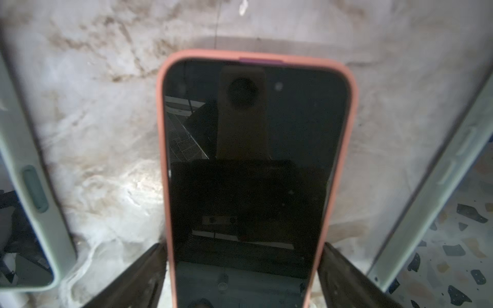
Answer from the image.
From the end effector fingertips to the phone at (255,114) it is 7 cm.
